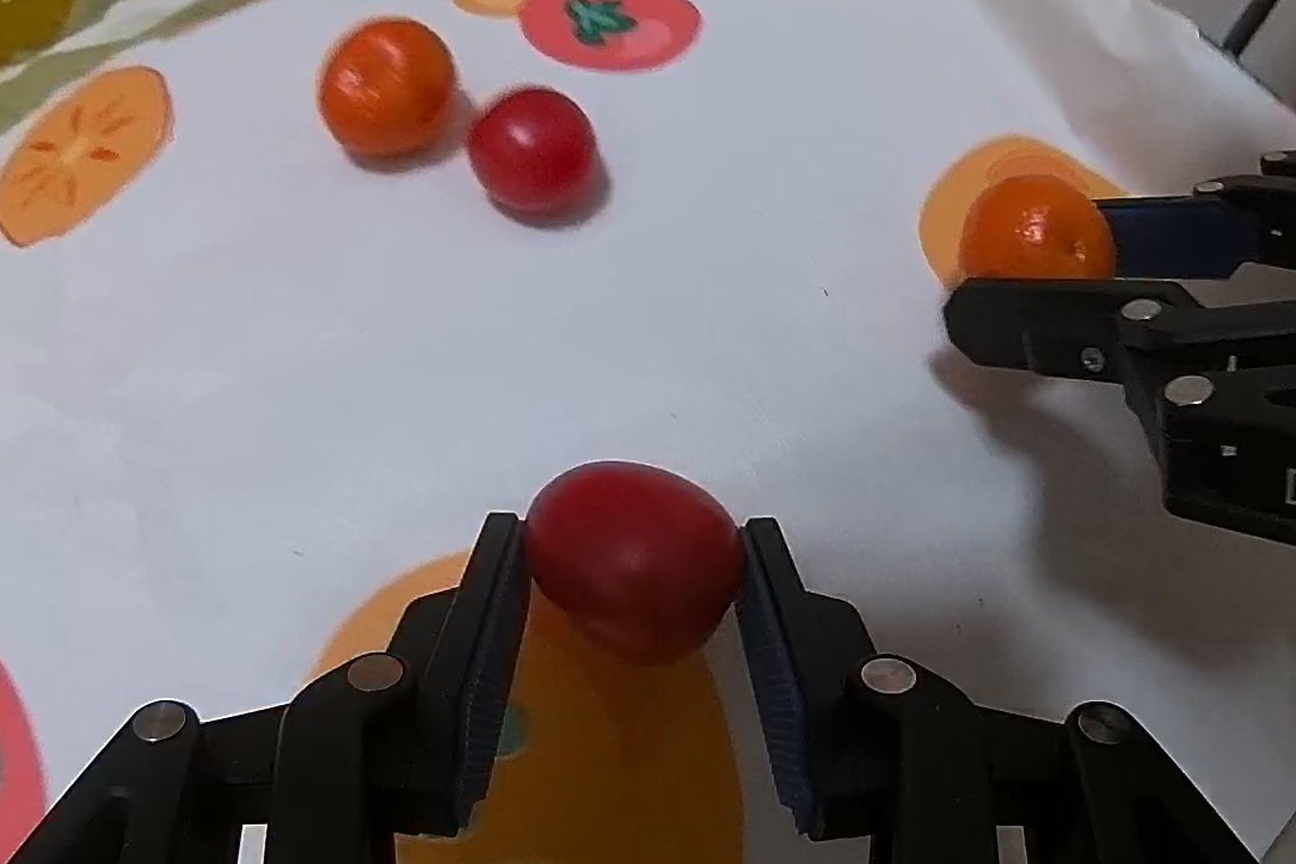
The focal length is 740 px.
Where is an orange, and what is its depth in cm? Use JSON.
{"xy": [110, 127], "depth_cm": 20.7}
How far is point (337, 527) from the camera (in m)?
0.145
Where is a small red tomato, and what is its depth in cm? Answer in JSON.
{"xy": [627, 547], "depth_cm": 10.6}
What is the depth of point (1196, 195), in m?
0.131
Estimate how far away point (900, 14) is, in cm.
24.1
